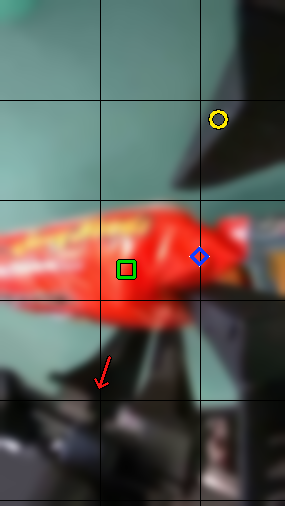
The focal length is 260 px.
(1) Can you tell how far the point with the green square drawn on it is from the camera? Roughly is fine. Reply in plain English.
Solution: Close to 8 cm.
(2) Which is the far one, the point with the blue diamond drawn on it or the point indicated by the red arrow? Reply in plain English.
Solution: Farther: the point indicated by the red arrow
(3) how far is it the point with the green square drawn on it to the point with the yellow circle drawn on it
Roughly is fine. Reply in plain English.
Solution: Roughly 5 cm.
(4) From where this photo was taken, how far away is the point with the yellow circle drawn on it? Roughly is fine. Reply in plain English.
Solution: 7 cm or so.
